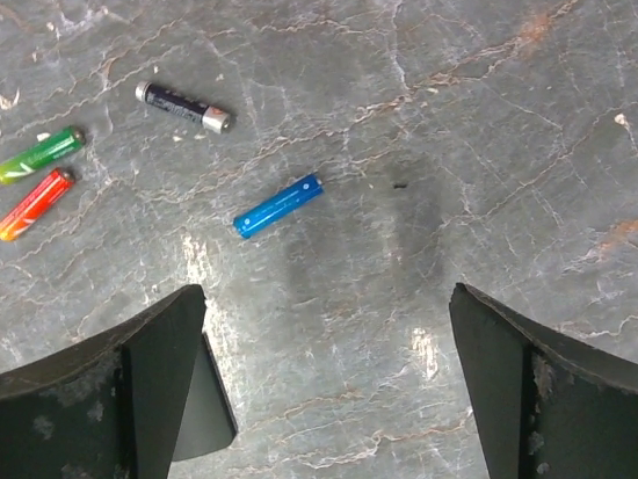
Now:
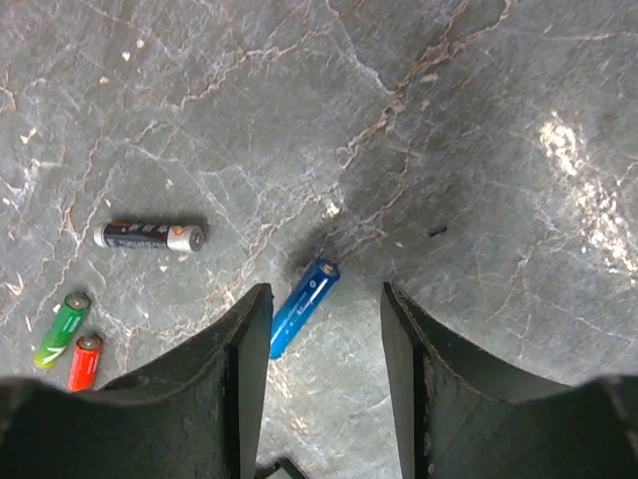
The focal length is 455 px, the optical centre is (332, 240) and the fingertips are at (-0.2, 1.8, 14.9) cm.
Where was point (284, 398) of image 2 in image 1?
[228, 279]
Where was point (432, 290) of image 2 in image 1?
[379, 225]
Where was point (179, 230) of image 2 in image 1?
[217, 111]
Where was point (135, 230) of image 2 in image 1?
[177, 96]
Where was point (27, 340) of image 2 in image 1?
out of view
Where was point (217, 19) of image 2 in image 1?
out of view
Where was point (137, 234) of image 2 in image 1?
[178, 100]
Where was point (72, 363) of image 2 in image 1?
[39, 185]
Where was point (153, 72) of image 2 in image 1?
out of view
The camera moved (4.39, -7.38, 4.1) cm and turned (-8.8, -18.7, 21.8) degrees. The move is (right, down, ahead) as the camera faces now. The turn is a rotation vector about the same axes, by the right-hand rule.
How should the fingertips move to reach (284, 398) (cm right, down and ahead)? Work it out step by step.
Same point in image 1: (228, 279)
Lens distortion: small
Without the rotation = (228, 279) rotated by (8.8, 18.7, -21.8) degrees = (384, 217)
Parallax in y = 217 − 398 = -181 px
Pixels from centre = 217 − 240 = -23 px
Depth = (focal length × move down − pixels from centre × move ahead) ÷ parallax = (455 × (-7.38) − (-23) × 4.1) ÷ (-181) = (-3357.9 − (-94.3)) ÷ (-181) = -3263.6 ÷ (-181) = 18.0 cm
Right of the camera = (x − centre x) × depth ÷ focal length = (284 − 332) × 18.0 ÷ 455 = -1.9 cm
Down from the camera = (y − centre y) × depth ÷ focal length = (398 − 240) × 18.0 ÷ 455 = 6.3 cm
Offset = (right, down, depth) − fingertips = (-1.9, 6.3, 18.0) − (-0.2, 1.8, 14.9) = (-1.7, 4.5, 3.1) cm
Between the fingers? no
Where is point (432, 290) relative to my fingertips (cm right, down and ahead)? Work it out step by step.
Same point in image 1: (379, 225)
Lens distortion: small
Without the rotation = (379, 225) rotated by (8.8, 18.7, -21.8) degrees = (515, 102)
Parallax in y = 102 − 290 = -188 px
Pixels from centre = 102 − 240 = -138 px
Depth = (focal length × move down − pixels from centre × move ahead) ÷ parallax = (455 × (-7.38) − (-138) × 4.1) ÷ (-188) = (-3357.9 − (-565.8)) ÷ (-188) = -2792.1 ÷ (-188) = 14.9 cm
Right of the camera = (x − centre x) × depth ÷ focal length = (432 − 332) × 14.9 ÷ 455 = 3.3 cm
Down from the camera = (y − centre y) × depth ÷ focal length = (290 − 240) × 14.9 ÷ 455 = 1.6 cm
Offset = (right, down, depth) − fingertips = (3.3, 1.6, 14.9) − (-0.2, 1.8, 14.9) = (3.5, -0.2, 0.0) cm
Between the fingers? maybe
